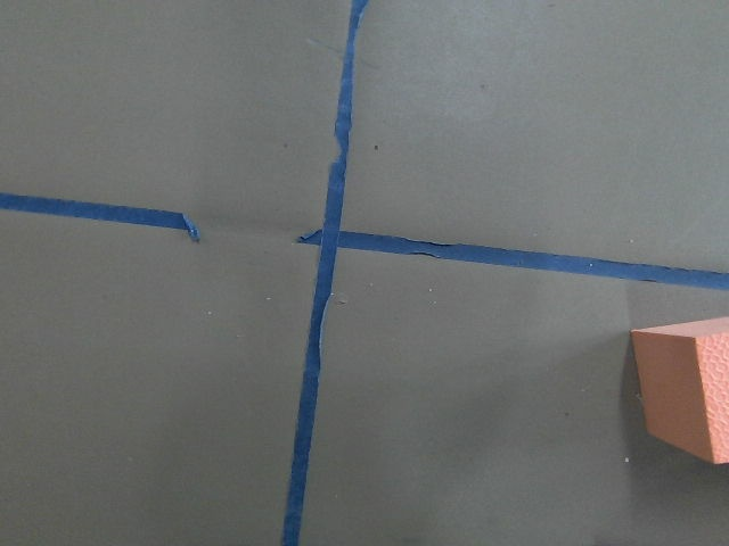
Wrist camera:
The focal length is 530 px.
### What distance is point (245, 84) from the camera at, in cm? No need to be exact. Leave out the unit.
32

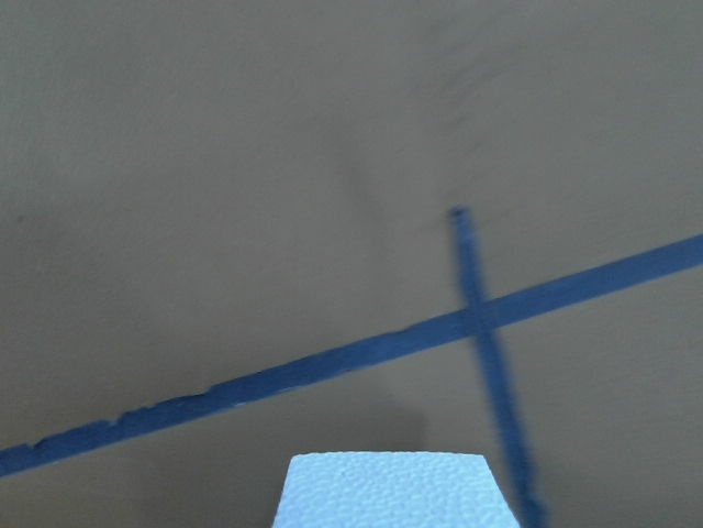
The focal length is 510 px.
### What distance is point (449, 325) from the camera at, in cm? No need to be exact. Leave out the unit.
18

